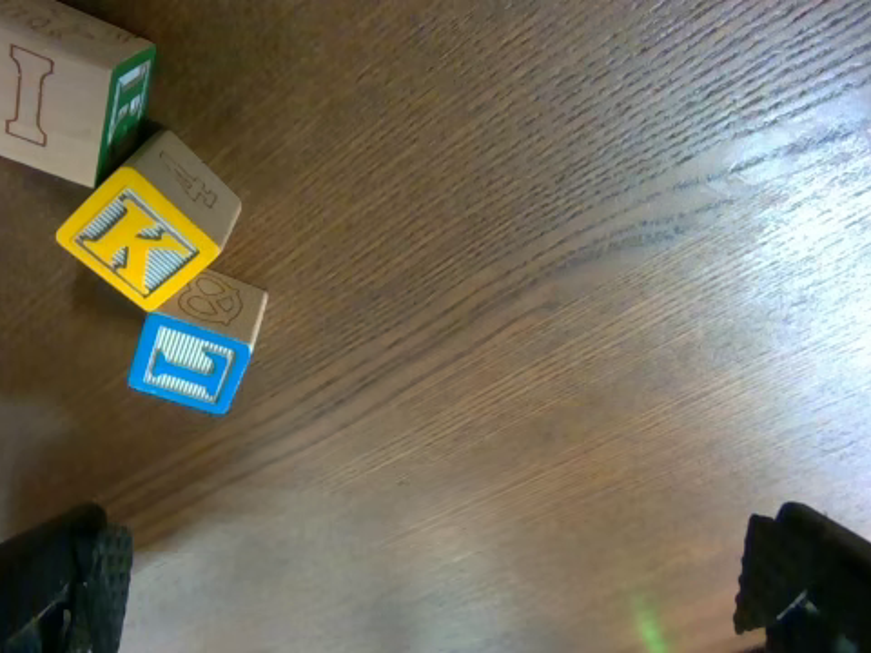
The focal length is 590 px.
Measured from the camera, the closer of the blue-faced cube at (198, 338) and the stray cube at (53, 69) is the stray cube.
In reality, the blue-faced cube at (198, 338) is 2.9 cm wide.
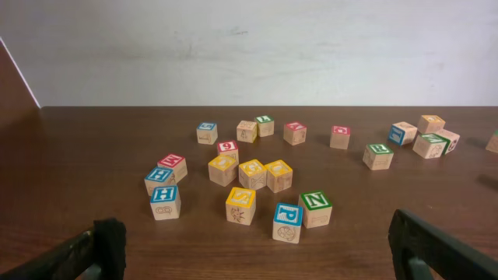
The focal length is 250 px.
In reality, the stray cube at (288, 220) is 2.9 cm wide.
